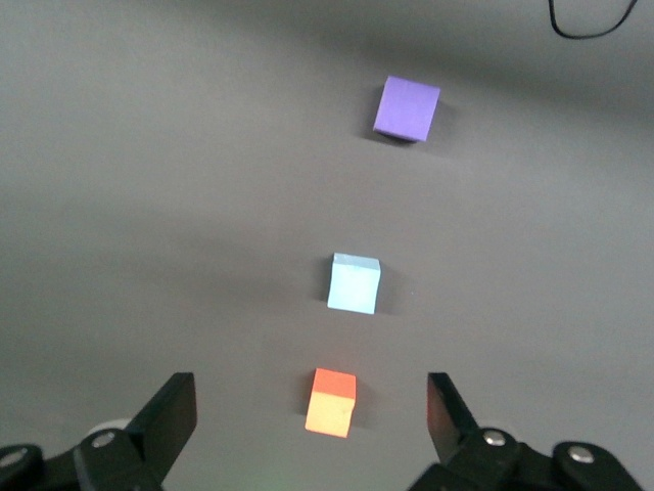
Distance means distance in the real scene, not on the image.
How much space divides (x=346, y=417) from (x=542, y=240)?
1.202ft

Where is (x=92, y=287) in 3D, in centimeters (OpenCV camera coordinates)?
(-36.0, 6.2, 59.5)

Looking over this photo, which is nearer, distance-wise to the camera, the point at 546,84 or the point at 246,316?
the point at 546,84

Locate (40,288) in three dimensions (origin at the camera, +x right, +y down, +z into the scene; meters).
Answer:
(-0.444, 0.064, 0.600)

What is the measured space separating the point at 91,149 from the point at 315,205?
323 millimetres

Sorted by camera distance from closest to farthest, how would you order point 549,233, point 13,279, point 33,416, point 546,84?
point 546,84 < point 549,233 < point 13,279 < point 33,416

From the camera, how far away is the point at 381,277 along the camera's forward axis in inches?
22.34

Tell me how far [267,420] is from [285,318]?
7.07 inches

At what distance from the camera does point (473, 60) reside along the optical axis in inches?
19.60

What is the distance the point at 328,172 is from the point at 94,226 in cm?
35.1

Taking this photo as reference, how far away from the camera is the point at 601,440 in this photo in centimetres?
60.5

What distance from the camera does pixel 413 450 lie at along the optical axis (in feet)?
2.06

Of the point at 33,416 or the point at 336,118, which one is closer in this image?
the point at 336,118

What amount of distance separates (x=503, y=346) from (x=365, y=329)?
0.671 feet

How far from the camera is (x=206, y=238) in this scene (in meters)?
0.57

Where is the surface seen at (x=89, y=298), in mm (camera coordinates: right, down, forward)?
(-367, 78, 599)

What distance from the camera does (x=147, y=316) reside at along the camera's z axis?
60.0cm

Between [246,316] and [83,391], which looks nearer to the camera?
[246,316]

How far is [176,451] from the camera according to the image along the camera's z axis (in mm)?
132

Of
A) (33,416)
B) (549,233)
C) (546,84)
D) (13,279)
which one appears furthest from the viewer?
(33,416)

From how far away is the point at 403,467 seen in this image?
0.64m

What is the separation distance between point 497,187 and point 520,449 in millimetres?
484

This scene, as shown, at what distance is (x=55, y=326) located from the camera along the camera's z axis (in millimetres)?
613
